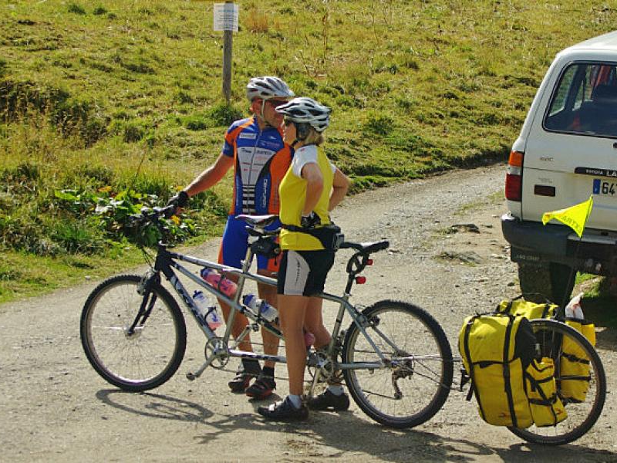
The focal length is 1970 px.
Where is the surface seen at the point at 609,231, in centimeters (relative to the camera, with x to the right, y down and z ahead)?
(220, 0, 1437)

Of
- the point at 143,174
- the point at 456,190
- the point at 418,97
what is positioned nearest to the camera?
the point at 143,174

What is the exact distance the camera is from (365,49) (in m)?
38.9

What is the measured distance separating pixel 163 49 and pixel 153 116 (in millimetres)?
7258

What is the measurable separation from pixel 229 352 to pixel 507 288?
590cm

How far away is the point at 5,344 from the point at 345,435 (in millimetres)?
3720

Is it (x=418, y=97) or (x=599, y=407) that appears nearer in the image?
(x=599, y=407)

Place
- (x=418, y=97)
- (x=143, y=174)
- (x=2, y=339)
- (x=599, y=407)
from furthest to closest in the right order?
(x=418, y=97) > (x=143, y=174) > (x=2, y=339) > (x=599, y=407)

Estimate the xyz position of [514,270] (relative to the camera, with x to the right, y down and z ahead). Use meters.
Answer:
(1.92, 0.36, 18.32)

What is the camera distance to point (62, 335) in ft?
46.9

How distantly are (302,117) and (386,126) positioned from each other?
19.2 m

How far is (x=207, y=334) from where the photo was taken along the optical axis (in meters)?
11.9

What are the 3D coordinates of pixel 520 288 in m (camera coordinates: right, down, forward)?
(1.81, 0.48, 16.77)

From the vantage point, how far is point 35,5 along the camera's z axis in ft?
126

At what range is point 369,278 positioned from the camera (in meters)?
18.1

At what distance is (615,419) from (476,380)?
58.1 inches

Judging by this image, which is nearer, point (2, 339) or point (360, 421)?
point (360, 421)

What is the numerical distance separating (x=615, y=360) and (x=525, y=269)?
2097mm

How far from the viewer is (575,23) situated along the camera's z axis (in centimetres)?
4692

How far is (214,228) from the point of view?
2087 cm

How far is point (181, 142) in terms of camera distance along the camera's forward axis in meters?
26.4

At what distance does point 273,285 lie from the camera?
11.5m

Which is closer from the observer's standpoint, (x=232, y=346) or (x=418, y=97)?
(x=232, y=346)
